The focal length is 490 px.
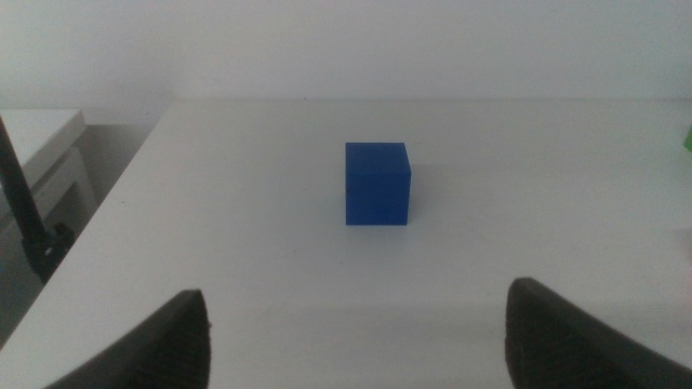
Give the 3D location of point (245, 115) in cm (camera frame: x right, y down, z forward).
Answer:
(-12.0, -9.6, 58.9)

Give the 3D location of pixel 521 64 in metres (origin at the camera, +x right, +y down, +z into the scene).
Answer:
(0.217, -0.161, 0.606)

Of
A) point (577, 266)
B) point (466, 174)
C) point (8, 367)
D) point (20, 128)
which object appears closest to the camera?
point (8, 367)

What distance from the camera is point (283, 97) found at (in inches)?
24.65

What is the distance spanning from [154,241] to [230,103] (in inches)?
11.26

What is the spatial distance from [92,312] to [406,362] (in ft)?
0.66

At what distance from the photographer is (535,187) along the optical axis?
1.481 feet

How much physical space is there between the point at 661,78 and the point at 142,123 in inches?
26.15

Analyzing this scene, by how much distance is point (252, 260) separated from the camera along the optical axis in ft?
1.19

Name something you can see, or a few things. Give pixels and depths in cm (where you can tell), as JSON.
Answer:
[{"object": "dark cable", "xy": [27, 205]}, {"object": "blue cube", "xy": [378, 184], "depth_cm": 37.2}, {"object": "white shelf", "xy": [37, 141], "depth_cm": 52.1}]

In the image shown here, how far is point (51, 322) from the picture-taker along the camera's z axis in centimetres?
31.0

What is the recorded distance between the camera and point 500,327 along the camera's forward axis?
30.9cm

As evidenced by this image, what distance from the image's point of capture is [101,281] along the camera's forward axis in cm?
34.3

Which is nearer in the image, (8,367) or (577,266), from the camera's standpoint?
(8,367)

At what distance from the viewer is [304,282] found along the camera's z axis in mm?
344

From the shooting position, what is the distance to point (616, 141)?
1.759 feet

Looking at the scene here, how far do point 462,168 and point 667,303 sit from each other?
0.688ft

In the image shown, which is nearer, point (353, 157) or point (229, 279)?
point (229, 279)
